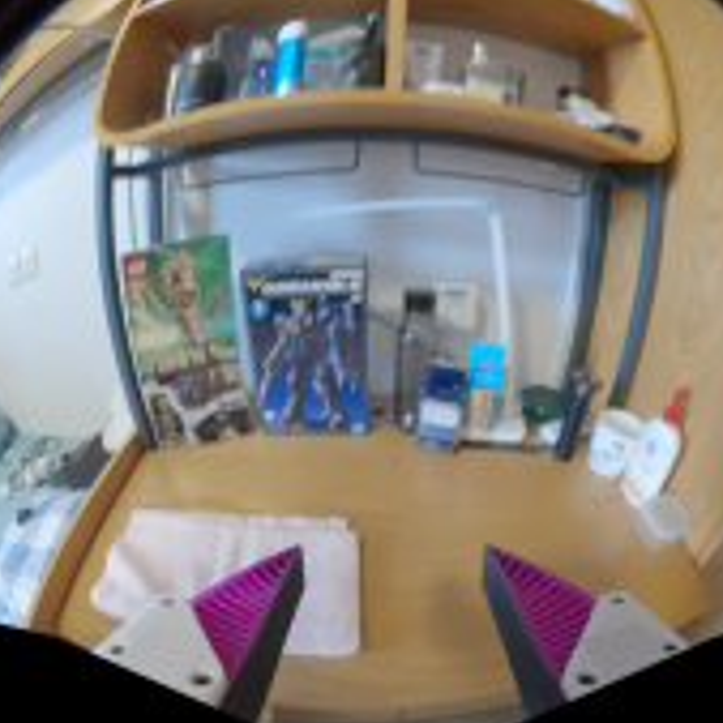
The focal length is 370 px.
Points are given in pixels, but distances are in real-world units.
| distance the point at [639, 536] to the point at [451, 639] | 0.344 m |
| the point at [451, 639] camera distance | 0.314 m |
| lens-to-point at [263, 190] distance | 0.666 m |
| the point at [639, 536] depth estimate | 0.403 m |
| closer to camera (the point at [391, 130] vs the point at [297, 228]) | the point at [391, 130] |
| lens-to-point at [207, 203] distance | 0.670 m |
